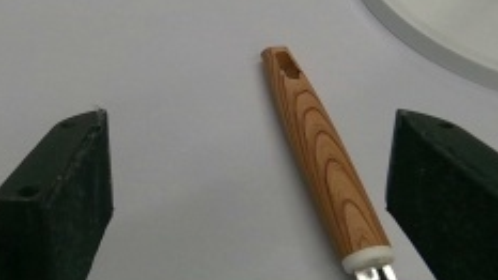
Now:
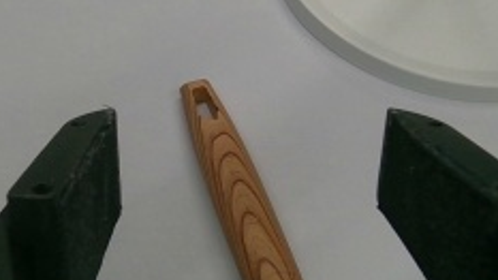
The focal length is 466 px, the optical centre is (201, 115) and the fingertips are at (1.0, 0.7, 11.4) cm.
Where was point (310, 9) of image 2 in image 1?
[386, 1]
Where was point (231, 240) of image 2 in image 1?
[313, 183]
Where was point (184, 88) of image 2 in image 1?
[266, 52]
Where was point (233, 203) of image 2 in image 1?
[317, 150]
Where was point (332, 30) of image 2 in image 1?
[407, 22]
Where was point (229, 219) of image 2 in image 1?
[312, 164]
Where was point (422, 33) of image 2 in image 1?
[490, 35]
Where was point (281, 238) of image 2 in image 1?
[360, 185]
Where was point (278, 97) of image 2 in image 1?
[352, 73]
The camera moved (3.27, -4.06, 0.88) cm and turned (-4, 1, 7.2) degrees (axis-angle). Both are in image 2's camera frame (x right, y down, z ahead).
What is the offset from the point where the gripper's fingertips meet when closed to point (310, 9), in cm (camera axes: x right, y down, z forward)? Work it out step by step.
In image 1: (386, 1)
Lens distortion: small
With the camera's turn undone = (386, 1) rotated by (4, -1, -7.2) degrees = (363, -56)
Parallax in y = -56 - 9 = -65 px
Pixels from centre = -56 - 115 = -171 px
Depth = (focal length × move down - pixels from centre × move ahead) / parallax = (466 × (-4.06) - (-171) × 0.88) / (-65) = (-1891.96 - (-150.48)) / (-65) = -1741.48 / (-65) = 26.8 cm
Right of the camera = (x - centre x) × depth / focal length = (310 - 201) × 26.8 / 466 = 6.3 cm
Down from the camera = (y - centre y) × depth / focal length = (9 - 115) × 26.8 / 466 = -6.1 cm
From the fingertips = (right, down, depth) - fingertips = (6.3, -6.1, 26.8) - (1.0, 0.7, 11.4) = (5.3, -6.8, 15.4) cm
Is that point where the fingertips would close? no
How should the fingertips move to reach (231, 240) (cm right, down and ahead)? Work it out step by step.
In image 1: (313, 183)
Lens distortion: small
With the camera's turn undone = (313, 183) rotated by (4, -1, -7.2) degrees = (309, 136)
Parallax in y = 136 - 240 = -104 px
Pixels from centre = 136 - 115 = 21 px
Depth = (focal length × move down - pixels from centre × move ahead) / parallax = (466 × (-4.06) - 21 × 0.88) / (-104) = (-1891.96 - 18.48) / (-104) = -1910.44 / (-104) = 18.4 cm
Right of the camera = (x - centre x) × depth / focal length = (231 - 201) × 18.4 / 466 = 1.2 cm
Down from the camera = (y - centre y) × depth / focal length = (240 - 115) × 18.4 / 466 = 4.9 cm
From the fingertips = (right, down, depth) - fingertips = (1.2, 4.9, 18.4) - (1.0, 0.7, 11.4) = (0.2, 4.2, 7.0) cm
Is that point where the fingertips would close? no
